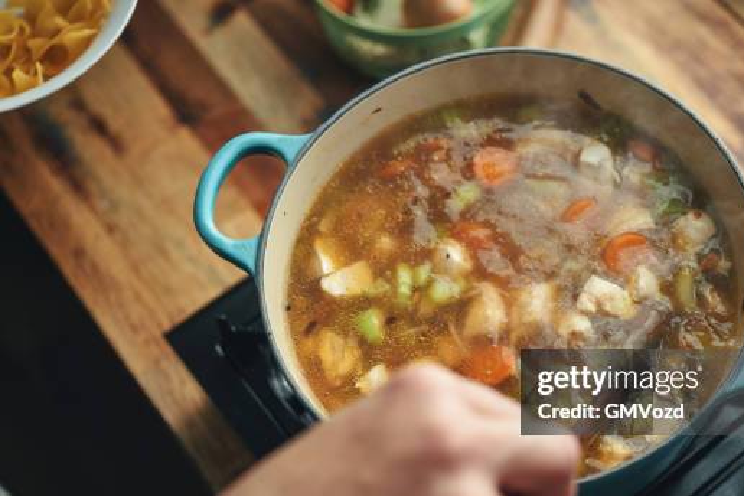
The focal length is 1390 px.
| the chicken chunk located at [336, 355] width across | 0.021 meters. |
| gripper opening for the carrot slice located at [490, 364] | 0.028 meters. |
| sensor-to-chicken chunk located at [336, 355] distance | 0.719 meters. |
